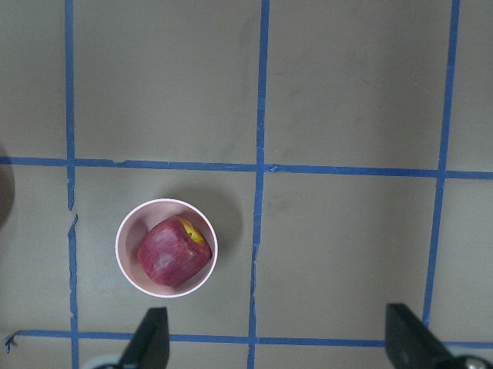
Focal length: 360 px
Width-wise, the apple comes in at 7.7 centimeters.
